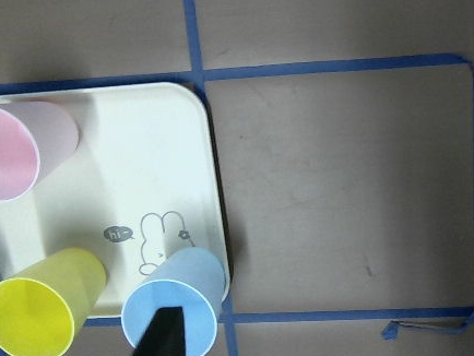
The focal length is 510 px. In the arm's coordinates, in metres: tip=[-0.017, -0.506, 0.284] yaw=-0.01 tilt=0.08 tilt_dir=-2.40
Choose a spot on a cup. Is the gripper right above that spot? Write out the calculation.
Cup: at (36, 310)
Spot straight below the gripper: (339, 144)
Error right in the picture ≈ -0.275 m
Error up in the picture ≈ -0.145 m
Picture right, in the arm's axes = (cos(yaw), sin(yaw)) = (cos(-0.01), sin(-0.01)) = (1.000, -0.010)
Picture up, in the arm's axes = (-sin(yaw), cos(yaw)) = (0.010, 1.000)
Move = error right × picture right + error up × picture up = -0.275 × (1.000, -0.010) + (-0.145) × (0.010, 1.000) = (-0.276, -0.142) m
Target = tip + move = (-0.017, -0.506) + (-0.276, -0.142) = (-0.293, -0.648) m
Length of the move = √((-0.276)² + (-0.142)²) = 0.310 m
Lined up (within 0.02 m)? 0.310 ≥ 0.02, so no
